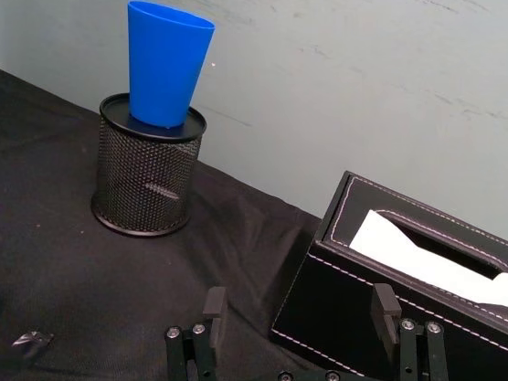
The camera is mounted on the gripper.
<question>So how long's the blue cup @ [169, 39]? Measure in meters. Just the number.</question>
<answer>0.096</answer>
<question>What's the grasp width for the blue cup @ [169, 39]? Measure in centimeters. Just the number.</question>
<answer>5.1</answer>
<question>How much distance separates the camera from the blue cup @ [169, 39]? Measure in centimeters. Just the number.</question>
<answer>24.0</answer>
